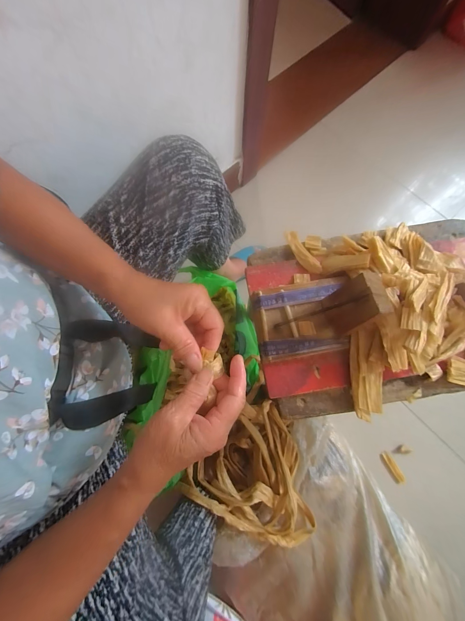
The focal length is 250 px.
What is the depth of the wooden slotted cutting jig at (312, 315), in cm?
26.7
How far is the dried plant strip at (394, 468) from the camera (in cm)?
66.6
